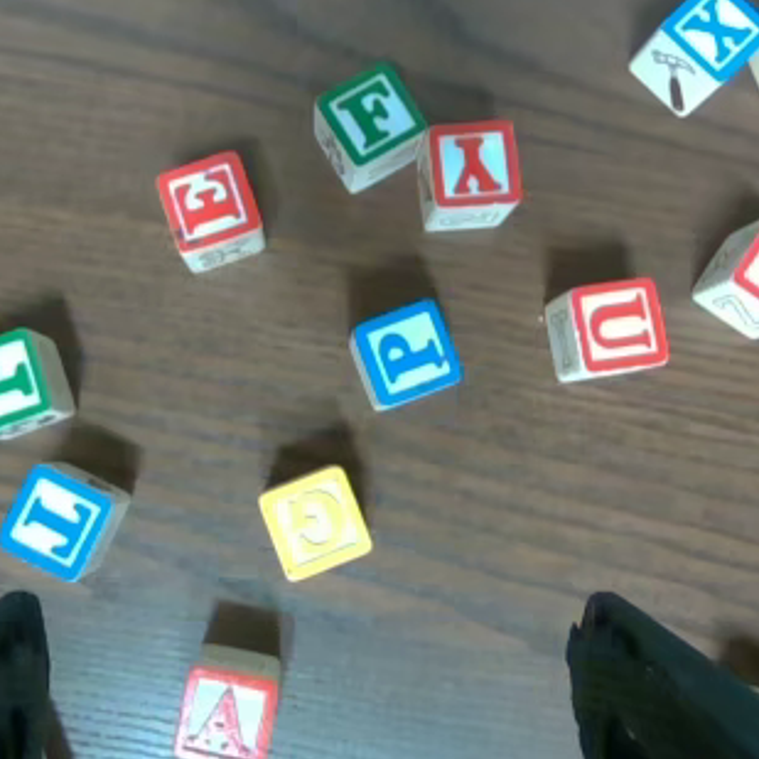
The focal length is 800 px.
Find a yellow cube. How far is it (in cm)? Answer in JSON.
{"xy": [310, 512], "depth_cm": 26.3}
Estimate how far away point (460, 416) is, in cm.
29.7
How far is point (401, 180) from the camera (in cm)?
30.7
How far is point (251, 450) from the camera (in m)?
0.29
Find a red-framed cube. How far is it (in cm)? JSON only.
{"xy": [207, 195], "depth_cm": 27.5}
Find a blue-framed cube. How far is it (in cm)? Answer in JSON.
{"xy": [404, 347], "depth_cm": 26.9}
